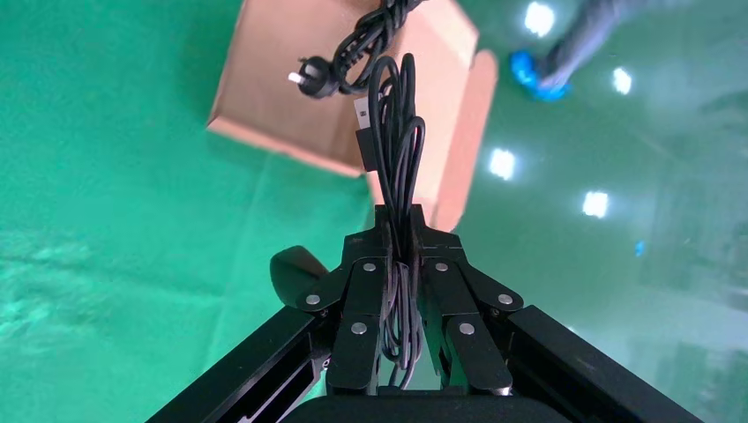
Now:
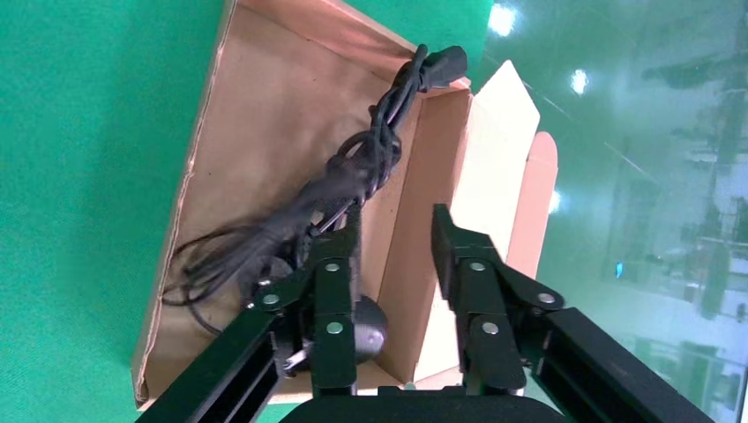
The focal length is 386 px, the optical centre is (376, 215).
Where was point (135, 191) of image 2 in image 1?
[208, 38]
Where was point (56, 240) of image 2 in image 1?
[172, 55]
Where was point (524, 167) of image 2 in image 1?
[463, 71]
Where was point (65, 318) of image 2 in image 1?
[174, 95]
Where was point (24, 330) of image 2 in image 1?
[157, 95]
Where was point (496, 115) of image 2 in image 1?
[429, 24]
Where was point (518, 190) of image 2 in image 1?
[457, 87]
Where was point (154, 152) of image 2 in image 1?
[218, 20]
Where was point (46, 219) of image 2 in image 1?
[168, 44]
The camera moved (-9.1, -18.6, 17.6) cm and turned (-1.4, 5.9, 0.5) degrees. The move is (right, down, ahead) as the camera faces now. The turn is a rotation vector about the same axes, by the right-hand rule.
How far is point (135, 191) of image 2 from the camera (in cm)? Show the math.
Match in image 1: (208, 38)
Lens distortion: small
Corrected for the turn = (208, 38) rotated by (1.4, -5.9, -0.5) degrees = (154, 18)
Parallax in y = 18 − 191 = -173 px
Pixels from centre = 18 − 215 = -197 px
Depth = (focal length × move down − pixels from centre × move ahead) / parallax = (386 × (-18.6) − (-197) × 17.6) / (-173) = (-7179.6 − (-3467.2)) / (-173) = -3712.4 / (-173) = 21.5 cm
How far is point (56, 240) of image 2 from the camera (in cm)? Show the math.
Match in image 1: (172, 55)
Lens distortion: small
Corrected for the turn = (172, 55) rotated by (1.4, -5.9, -0.5) degrees = (114, 35)
Parallax in y = 35 − 240 = -205 px
Pixels from centre = 35 − 215 = -180 px
Depth = (focal length × move down − pixels from centre × move ahead) / parallax = (386 × (-18.6) − (-180) × 17.6) / (-205) = (-7179.6 − (-3168)) / (-205) = -4011.6 / (-205) = 19.6 cm
